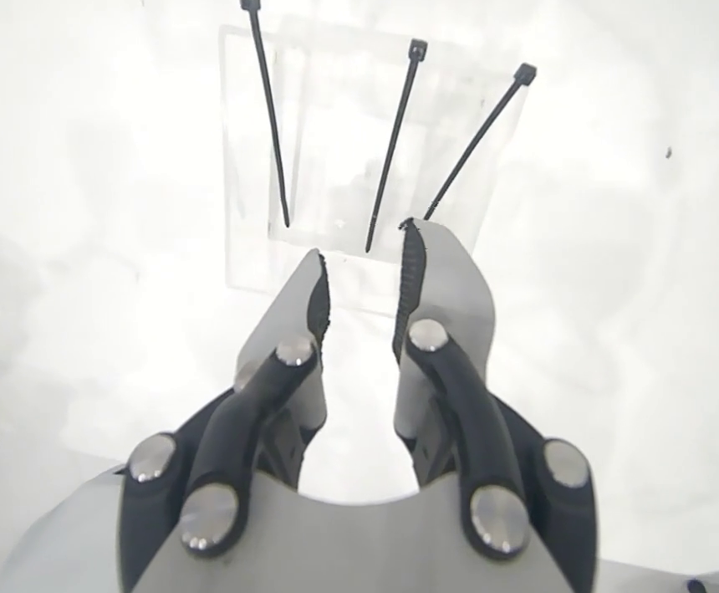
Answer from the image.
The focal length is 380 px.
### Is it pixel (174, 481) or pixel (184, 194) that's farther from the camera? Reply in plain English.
My answer is pixel (184, 194).

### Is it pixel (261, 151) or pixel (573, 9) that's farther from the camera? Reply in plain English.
My answer is pixel (261, 151).

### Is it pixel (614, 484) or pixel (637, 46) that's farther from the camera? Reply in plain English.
My answer is pixel (614, 484).

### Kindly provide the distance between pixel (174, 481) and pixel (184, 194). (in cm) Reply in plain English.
Close to 15.0 cm.

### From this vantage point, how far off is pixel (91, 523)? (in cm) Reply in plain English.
I'd say 49.0 cm.

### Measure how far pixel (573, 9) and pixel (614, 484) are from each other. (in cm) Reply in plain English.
approx 27.6 cm

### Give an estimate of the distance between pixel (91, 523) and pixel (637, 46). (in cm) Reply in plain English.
Looks like 64.9 cm.

